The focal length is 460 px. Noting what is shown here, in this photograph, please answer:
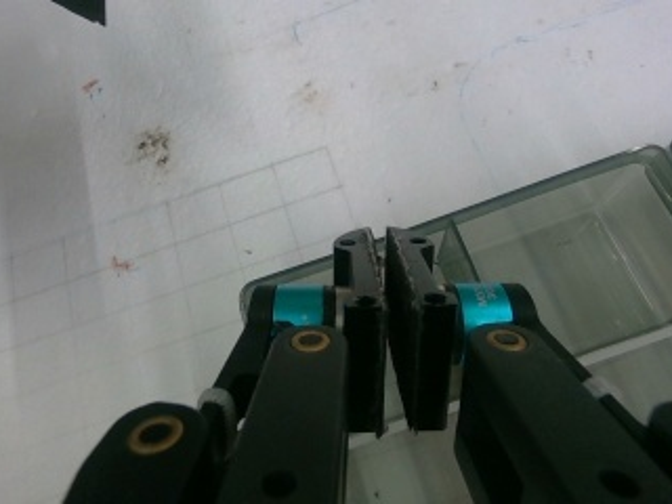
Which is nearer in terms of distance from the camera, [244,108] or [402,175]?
[402,175]

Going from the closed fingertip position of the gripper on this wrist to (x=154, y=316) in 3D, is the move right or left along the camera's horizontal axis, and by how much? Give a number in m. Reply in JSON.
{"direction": "left", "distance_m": 0.079}

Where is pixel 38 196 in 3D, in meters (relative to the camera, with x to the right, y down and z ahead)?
(-0.134, -0.025, 0.203)

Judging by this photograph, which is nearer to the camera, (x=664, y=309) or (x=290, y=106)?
(x=664, y=309)

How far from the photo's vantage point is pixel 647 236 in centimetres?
16.3

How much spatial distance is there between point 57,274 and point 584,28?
0.247m

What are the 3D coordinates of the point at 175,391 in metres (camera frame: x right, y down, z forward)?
(-0.059, 0.051, 0.166)

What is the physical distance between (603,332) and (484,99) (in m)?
0.102

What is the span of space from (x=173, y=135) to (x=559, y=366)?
18.9 cm

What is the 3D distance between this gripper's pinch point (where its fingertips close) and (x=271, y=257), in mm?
75

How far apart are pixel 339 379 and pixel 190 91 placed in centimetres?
19.0

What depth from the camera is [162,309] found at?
0.584ft

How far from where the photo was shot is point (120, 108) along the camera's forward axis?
21.5 cm

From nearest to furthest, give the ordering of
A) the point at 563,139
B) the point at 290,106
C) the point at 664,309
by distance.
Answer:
the point at 664,309
the point at 563,139
the point at 290,106

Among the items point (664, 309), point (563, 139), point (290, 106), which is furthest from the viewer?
point (290, 106)

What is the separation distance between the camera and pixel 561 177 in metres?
0.134

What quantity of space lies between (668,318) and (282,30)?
0.199 m

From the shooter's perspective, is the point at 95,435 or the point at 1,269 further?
the point at 1,269

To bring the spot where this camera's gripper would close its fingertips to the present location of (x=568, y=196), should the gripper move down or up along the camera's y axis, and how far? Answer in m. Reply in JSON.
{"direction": "up", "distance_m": 0.027}

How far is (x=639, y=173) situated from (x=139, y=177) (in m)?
0.190

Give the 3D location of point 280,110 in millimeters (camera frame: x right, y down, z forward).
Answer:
(-25, -63, 202)

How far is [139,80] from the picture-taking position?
0.219m

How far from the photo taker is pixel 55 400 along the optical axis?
0.562 ft

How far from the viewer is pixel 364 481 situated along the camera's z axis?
0.148 m

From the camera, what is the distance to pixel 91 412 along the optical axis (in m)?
0.168

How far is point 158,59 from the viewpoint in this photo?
221 mm

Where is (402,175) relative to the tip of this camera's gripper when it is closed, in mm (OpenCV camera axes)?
(19, -37, 71)
